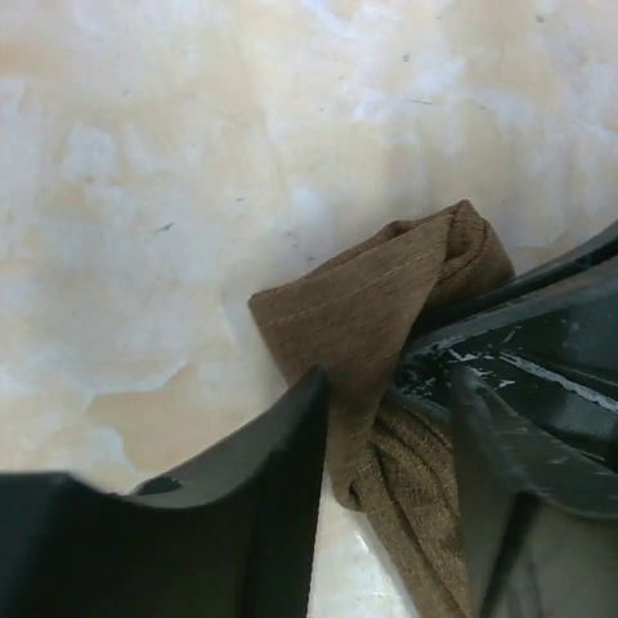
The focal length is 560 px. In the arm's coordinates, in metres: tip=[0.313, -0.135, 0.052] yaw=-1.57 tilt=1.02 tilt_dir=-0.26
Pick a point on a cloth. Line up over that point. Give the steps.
Cloth: at (337, 316)
Where the gripper would land: (385, 380)
Error right in the picture ≈ -0.012 m
Error up in the picture ≈ 0.018 m
Picture right, in the arm's axes = (cos(yaw), sin(yaw)) = (cos(-1.57), sin(-1.57)) = (0.001, -1.000)
Picture up, in the arm's axes = (-sin(yaw), cos(yaw)) = (1.000, 0.001)
Move = error right · picture right + error up · picture up = -0.012 · (0.001, -1.000) + 0.018 · (1.000, 0.001) = (0.018, 0.012) m
Target = tip + move = (0.313, -0.135) + (0.018, 0.012) = (0.331, -0.123) m
Distance to move = √(0.018² + 0.012²) = 0.022 m
Lined up to begin with (within 0.02 m)? 0.022 ≥ 0.02, so no
